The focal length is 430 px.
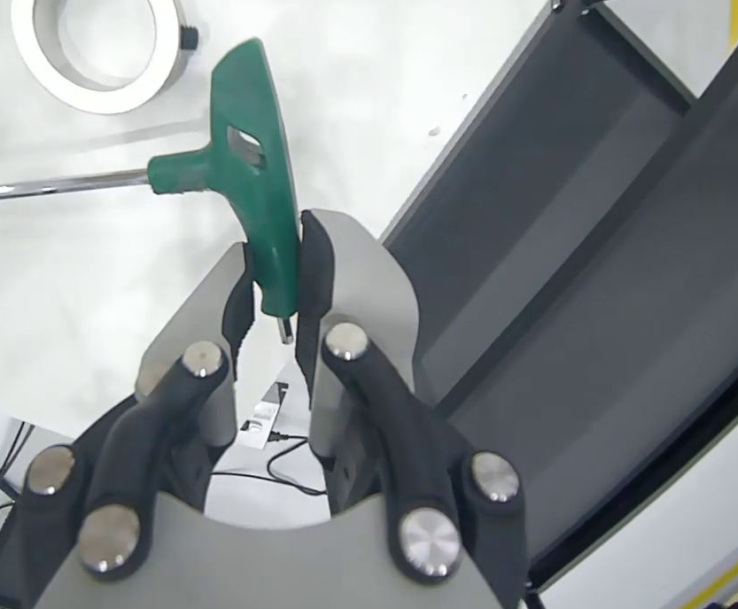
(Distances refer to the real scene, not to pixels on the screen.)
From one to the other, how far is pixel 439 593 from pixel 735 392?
746 mm

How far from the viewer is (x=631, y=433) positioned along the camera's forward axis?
0.63 meters

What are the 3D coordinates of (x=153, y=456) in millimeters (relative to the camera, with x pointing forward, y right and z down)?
(68, -36, 25)

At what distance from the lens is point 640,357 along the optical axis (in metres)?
0.56

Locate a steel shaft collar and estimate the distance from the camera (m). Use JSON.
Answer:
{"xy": [96, 23], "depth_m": 0.109}

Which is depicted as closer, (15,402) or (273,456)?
(15,402)

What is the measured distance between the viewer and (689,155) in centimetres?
43.5

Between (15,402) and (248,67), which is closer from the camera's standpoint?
(248,67)

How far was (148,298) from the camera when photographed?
16.5 cm

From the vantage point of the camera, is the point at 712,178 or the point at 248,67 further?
the point at 712,178

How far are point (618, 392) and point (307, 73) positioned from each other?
581 mm

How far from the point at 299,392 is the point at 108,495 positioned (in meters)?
0.95

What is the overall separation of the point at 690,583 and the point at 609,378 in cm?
189.2

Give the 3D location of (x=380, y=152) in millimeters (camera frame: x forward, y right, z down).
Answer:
(155, 4, -56)

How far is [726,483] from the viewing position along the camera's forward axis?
5.281 ft

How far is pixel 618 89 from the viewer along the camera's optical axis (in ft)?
2.45

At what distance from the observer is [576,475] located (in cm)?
64.5

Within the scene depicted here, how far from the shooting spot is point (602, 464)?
2.123ft
